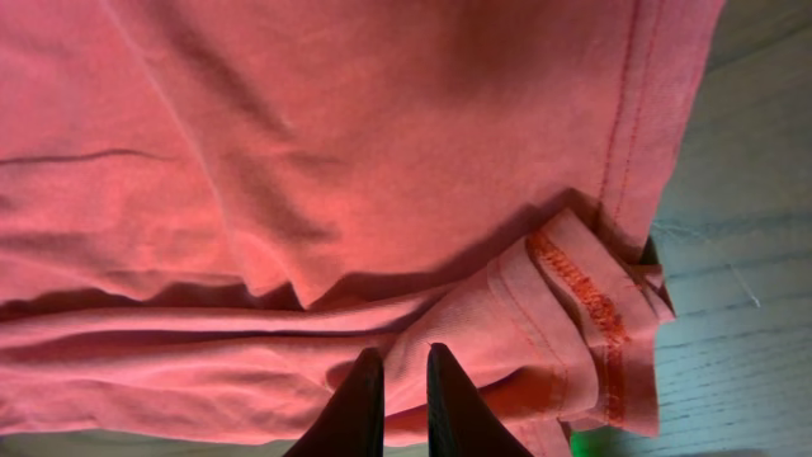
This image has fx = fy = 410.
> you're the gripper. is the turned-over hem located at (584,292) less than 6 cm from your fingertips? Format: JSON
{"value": false}
